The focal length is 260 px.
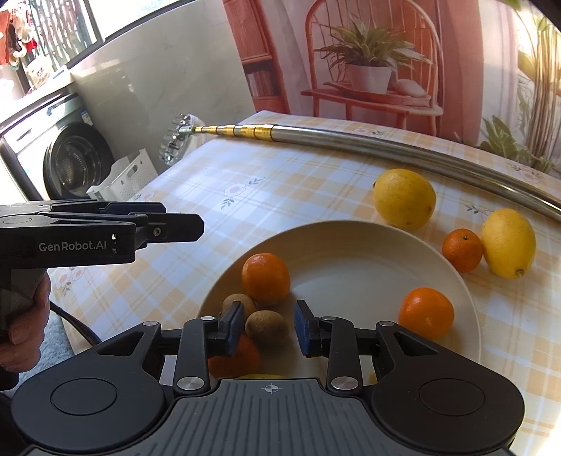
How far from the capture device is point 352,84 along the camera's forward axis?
2.124ft

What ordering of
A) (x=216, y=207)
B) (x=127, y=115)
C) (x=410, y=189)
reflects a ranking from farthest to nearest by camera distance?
(x=127, y=115) → (x=216, y=207) → (x=410, y=189)

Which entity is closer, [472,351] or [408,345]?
[408,345]

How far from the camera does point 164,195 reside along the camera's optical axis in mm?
392

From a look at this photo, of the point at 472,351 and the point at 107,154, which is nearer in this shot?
the point at 472,351

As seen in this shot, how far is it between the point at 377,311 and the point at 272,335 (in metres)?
0.08

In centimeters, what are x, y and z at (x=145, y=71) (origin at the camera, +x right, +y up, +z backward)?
(-62.0, 87.5, -99.3)

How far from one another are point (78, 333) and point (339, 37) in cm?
87.0

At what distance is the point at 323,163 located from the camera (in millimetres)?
346

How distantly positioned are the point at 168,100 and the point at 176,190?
104.9 centimetres

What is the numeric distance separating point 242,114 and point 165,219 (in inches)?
48.55

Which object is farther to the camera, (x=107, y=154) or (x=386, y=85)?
(x=107, y=154)

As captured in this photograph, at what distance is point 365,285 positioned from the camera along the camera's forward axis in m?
0.20

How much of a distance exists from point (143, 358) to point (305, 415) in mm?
47

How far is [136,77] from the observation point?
1006 mm

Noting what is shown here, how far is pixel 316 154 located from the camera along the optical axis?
1.201 feet

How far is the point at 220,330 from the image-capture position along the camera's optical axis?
99 mm

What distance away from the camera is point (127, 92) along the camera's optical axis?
3.454ft

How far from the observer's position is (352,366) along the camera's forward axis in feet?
0.21

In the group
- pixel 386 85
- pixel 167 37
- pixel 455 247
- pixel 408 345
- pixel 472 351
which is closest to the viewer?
pixel 408 345

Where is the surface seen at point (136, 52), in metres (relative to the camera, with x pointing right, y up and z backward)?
(-0.655, 0.958, -0.907)

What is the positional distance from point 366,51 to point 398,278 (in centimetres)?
67.5

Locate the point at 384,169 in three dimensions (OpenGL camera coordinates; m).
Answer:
(0.148, 0.098, -0.307)
